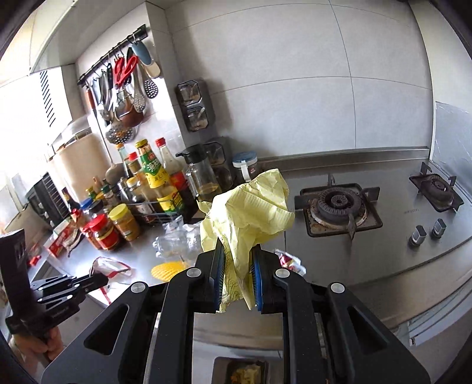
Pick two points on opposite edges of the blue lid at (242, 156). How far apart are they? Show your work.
Actual size ≈ 8.3 cm
Edges: (232, 158), (256, 155)
Apparent size = √((256 - 232)² + (158 - 155)²) = 24 px
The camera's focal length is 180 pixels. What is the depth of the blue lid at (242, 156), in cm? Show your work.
Depth = focal length × actual size / apparent size = 180 × 8.3 / 24 = 62.3 cm
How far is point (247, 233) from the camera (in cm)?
10.3
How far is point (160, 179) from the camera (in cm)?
47.0
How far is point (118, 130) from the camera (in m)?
0.506
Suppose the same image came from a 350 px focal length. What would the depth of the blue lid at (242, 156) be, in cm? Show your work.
Depth = focal length × actual size / apparent size = 350 × 8.3 / 24 = 121.0 cm
